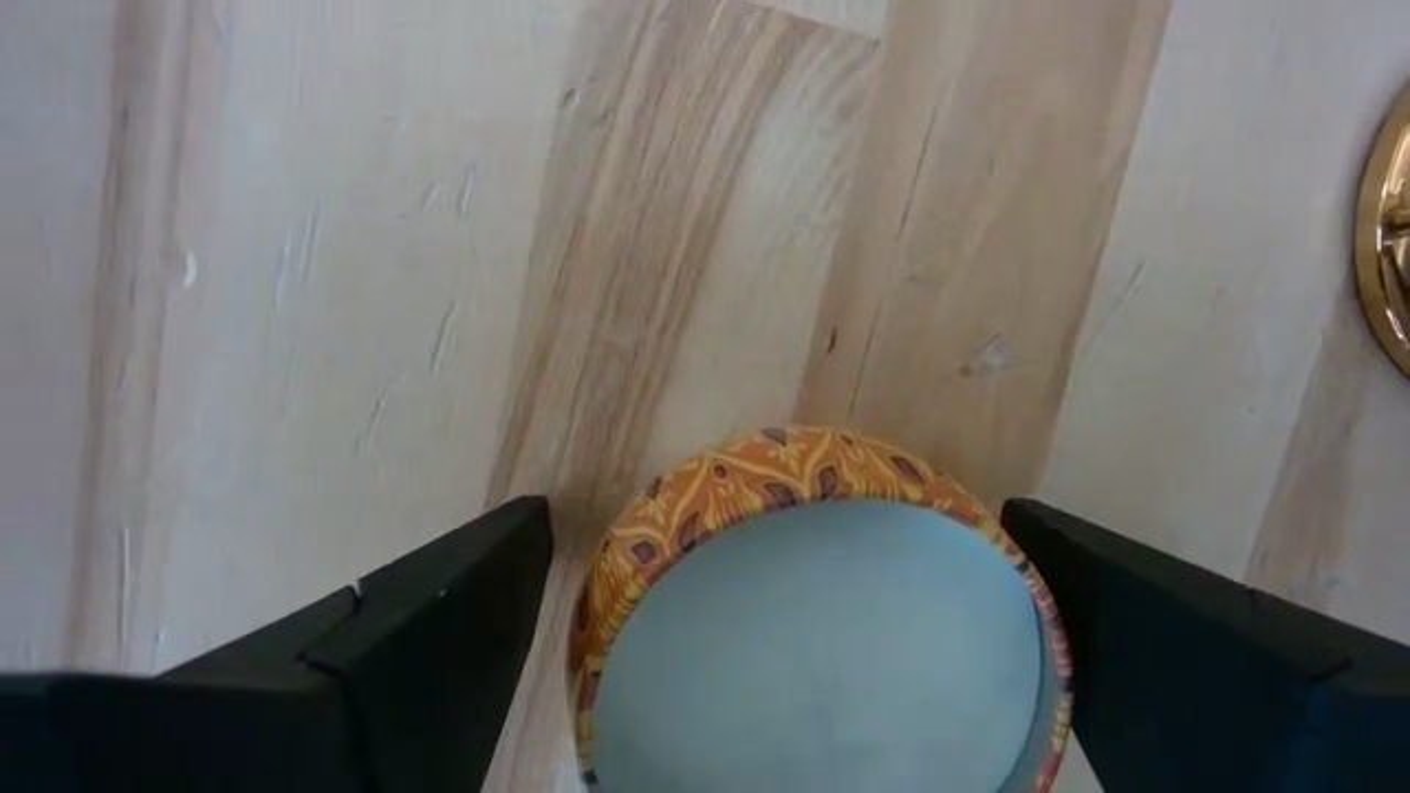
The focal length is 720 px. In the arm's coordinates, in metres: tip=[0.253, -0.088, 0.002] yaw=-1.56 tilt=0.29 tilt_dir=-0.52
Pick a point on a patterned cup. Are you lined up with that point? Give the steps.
Patterned cup: pixel (820, 653)
Where the gripper would land: (777, 527)
Error right in the image ≈ 0.002 m
Error up in the image ≈ -0.012 m
Image right, in the arm's axes = (cos(yaw), sin(yaw)) = (cos(-1.56), sin(-1.56)) = (0.011, -1.000)
Image up, in the arm's axes = (-sin(yaw), cos(yaw)) = (1.000, 0.011)
Move = error right × image right + error up × image up = 0.002 × (0.011, -1.000) + (-0.012) × (1.000, 0.011) = (-0.012, -0.002) m
Goal = tip + move = (0.253, -0.088) + (-0.012, -0.002) = (0.241, -0.090) m
Length of the move = √((-0.012)² + (-0.002)²) = 0.012 m
Lined up (within 0.02 m)? 0.012 < 0.02, so yes
